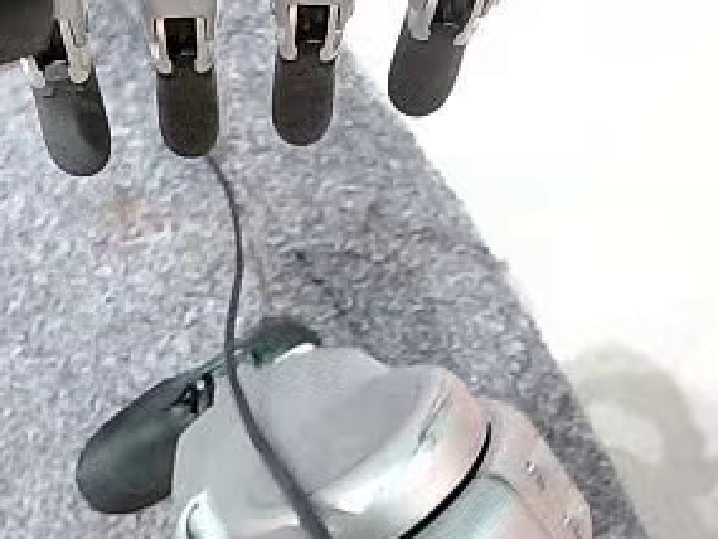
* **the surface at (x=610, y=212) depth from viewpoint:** 67.8 centimeters
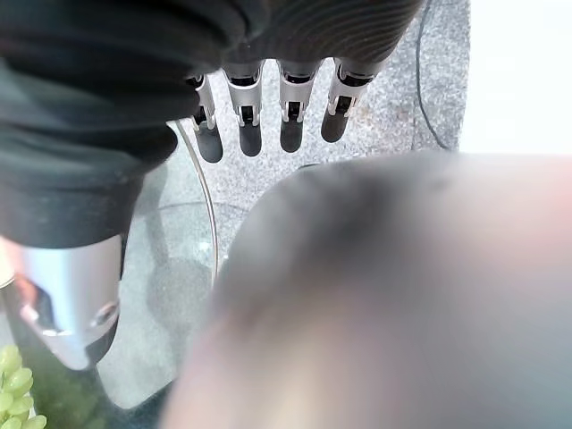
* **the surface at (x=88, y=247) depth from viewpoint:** 5.3 centimeters
